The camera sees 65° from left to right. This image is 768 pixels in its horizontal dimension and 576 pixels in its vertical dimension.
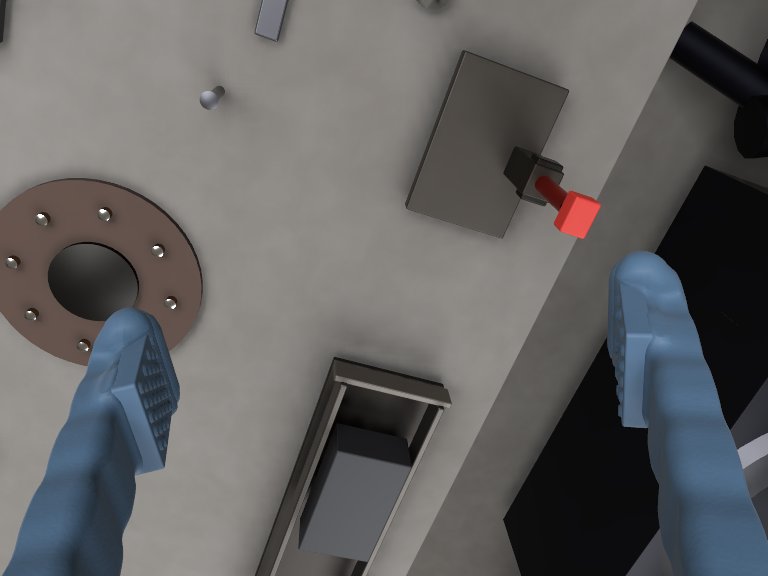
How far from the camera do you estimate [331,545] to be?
73.7cm

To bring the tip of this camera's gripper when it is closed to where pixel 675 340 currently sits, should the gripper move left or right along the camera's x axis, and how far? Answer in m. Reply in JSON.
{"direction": "right", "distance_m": 0.062}

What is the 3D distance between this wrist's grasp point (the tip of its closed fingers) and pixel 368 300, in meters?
0.512

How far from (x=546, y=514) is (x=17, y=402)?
1.172 metres

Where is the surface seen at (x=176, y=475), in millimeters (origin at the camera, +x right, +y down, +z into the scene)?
(-266, 240, 777)

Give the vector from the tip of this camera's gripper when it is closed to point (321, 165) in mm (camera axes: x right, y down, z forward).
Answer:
(-63, -136, 440)

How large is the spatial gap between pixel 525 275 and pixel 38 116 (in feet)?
1.714

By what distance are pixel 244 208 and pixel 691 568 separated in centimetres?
59.1

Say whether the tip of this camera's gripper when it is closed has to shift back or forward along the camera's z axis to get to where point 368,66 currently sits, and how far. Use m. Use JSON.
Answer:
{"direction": "forward", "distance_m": 0.401}

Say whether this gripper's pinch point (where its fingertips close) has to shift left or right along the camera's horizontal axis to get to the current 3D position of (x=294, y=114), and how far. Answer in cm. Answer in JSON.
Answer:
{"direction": "left", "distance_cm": 8.7}

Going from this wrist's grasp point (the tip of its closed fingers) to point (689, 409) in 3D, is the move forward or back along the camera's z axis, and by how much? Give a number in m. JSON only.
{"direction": "back", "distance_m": 0.066}

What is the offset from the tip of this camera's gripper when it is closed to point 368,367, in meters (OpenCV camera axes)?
(-0.018, 0.082, 0.538)

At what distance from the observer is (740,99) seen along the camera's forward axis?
1.069 meters

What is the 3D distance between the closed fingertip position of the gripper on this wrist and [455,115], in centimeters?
44.7

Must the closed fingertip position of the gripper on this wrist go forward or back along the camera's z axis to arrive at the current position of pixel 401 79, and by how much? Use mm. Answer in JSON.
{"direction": "forward", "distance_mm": 409}

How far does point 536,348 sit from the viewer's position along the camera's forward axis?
1.454m

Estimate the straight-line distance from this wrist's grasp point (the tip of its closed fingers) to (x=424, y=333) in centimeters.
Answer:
54.0

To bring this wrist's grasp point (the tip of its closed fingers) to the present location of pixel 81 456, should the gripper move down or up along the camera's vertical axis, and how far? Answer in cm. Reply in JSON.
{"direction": "down", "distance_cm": 2.2}

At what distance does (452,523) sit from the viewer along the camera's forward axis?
168.9 centimetres

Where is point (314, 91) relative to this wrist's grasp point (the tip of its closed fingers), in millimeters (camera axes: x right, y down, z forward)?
(-67, -201, 408)
